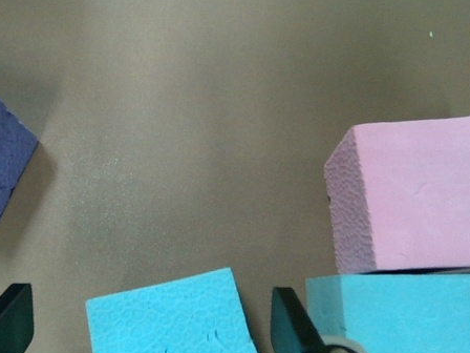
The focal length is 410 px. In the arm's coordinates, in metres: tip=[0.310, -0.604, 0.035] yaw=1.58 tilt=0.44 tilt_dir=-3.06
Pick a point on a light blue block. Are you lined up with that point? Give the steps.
Light blue block: pixel (169, 343)
Spot straight below the gripper: (152, 307)
Gap right in the picture ≈ 0.008 m
Gap up in the picture ≈ -0.013 m
Picture right, in the arm's axes = (cos(yaw), sin(yaw)) = (cos(1.58), sin(1.58)) = (-0.009, 1.000)
Picture up, in the arm's axes = (-sin(yaw), cos(yaw)) = (-1.000, -0.009)
Move = gap right · picture right + gap up · picture up = 0.008 · (-0.009, 1.000) + (-0.013) · (-1.000, -0.009) = (0.013, 0.008) m
Target = tip + move = (0.310, -0.604) + (0.013, 0.008) = (0.323, -0.596) m
Length of the move = √(0.013² + 0.008²) = 0.015 m
Lined up (within 0.02 m)? 0.015 < 0.02, so yes
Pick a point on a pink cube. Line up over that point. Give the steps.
Pink cube: pixel (419, 190)
Spot straight below the gripper: (152, 307)
Gap right in the picture ≈ 0.106 m
Gap up in the picture ≈ 0.041 m
Picture right, in the arm's axes = (cos(yaw), sin(yaw)) = (cos(1.58), sin(1.58)) = (-0.009, 1.000)
Picture up, in the arm's axes = (-sin(yaw), cos(yaw)) = (-1.000, -0.009)
Move = gap right · picture right + gap up · picture up = 0.106 · (-0.009, 1.000) + 0.041 · (-1.000, -0.009) = (-0.042, 0.106) m
Target = tip + move = (0.310, -0.604) + (-0.042, 0.106) = (0.268, -0.498) m
Length of the move = √((-0.042)² + 0.106²) = 0.114 m
Lined up already (within 0.02 m)? 0.114 ≥ 0.02, so no
